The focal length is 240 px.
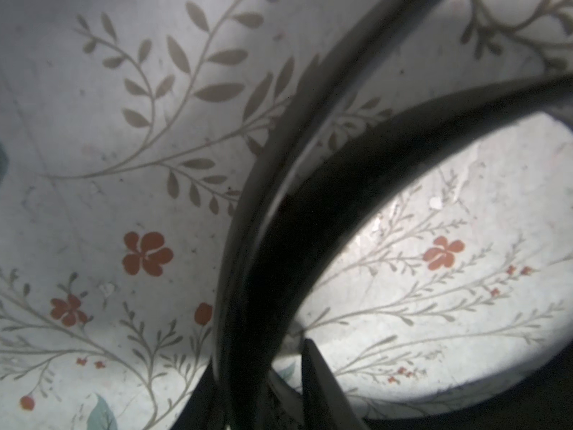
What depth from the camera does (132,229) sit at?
7.2 cm

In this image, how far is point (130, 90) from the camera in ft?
0.198

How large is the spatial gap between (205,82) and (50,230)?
0.064m

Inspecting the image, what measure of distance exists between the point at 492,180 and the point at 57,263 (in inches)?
5.73

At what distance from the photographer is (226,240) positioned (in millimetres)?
78

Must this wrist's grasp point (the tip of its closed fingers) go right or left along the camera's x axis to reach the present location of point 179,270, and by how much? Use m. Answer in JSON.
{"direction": "left", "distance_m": 0.028}

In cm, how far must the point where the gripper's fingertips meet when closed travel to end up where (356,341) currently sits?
3.8

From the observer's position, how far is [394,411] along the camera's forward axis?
121 mm

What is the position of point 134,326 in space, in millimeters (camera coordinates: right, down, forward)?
(-56, 38, 84)

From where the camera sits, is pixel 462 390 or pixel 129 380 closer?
pixel 129 380

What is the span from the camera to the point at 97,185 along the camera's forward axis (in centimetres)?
6.6

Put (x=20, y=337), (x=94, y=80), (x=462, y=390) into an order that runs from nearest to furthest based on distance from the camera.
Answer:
(x=94, y=80) → (x=20, y=337) → (x=462, y=390)

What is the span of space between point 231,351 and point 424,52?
9.3cm

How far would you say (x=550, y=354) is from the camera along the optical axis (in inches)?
4.82

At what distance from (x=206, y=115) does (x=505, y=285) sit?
0.126 metres

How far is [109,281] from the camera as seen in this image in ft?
0.252

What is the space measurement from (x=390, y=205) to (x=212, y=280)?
65 millimetres

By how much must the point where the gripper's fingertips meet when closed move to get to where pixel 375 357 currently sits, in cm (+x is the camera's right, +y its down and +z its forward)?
(4.6, 0.7, 1.2)

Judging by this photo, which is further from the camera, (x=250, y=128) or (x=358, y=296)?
(x=358, y=296)

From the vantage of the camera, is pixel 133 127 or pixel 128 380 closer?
pixel 133 127

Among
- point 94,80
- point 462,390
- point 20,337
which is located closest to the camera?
point 94,80

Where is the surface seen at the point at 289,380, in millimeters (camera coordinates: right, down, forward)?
(1, 67, 104)

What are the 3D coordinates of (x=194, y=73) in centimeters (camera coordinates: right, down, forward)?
(-2.4, -3.5, 6.2)

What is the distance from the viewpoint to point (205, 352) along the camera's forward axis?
93mm

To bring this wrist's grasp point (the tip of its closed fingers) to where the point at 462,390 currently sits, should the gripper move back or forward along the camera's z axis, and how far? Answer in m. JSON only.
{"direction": "forward", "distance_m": 0.028}

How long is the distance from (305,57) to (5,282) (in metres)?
0.115

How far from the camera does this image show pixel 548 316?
0.371ft
